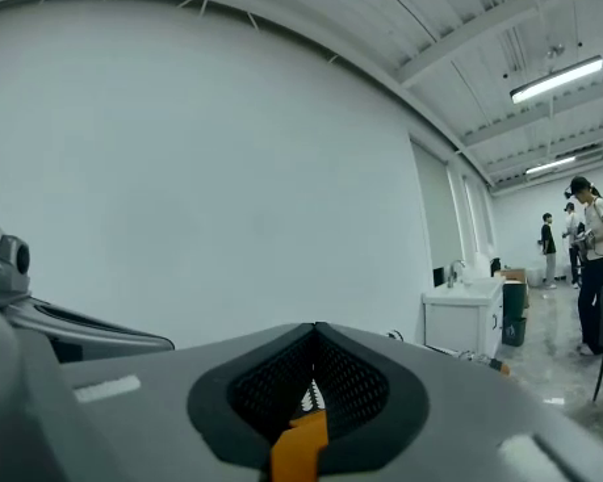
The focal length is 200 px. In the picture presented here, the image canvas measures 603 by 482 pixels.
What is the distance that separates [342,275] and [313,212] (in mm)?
358

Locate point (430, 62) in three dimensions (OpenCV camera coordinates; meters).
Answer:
(1.060, -1.503, 1.093)

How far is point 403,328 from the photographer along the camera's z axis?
1.19 meters

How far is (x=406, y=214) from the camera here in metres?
1.38

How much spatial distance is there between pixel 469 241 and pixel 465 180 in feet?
3.75

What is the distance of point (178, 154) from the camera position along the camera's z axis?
704 millimetres

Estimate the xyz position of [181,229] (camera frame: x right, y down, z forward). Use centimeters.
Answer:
(-44.9, -4.1, 68.9)

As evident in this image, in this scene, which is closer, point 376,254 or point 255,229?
point 255,229

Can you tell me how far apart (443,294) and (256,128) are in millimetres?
1678

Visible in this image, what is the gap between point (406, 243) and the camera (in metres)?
1.33

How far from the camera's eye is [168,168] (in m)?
0.68

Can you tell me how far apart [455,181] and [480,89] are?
1384 millimetres

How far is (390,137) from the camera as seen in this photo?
57.68 inches

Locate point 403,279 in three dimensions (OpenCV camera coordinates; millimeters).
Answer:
(704, 271, 1256)

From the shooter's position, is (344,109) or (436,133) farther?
(436,133)

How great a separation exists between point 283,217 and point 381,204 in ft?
2.39

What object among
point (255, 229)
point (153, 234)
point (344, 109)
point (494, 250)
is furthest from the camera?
point (494, 250)

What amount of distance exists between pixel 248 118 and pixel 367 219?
86.6 cm

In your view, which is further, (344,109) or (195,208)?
(344,109)

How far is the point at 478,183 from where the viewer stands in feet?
10.03

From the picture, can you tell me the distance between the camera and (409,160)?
1555 mm

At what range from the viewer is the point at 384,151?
137.4 centimetres

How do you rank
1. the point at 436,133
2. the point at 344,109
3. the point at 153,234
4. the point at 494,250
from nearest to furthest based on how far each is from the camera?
the point at 153,234
the point at 344,109
the point at 436,133
the point at 494,250
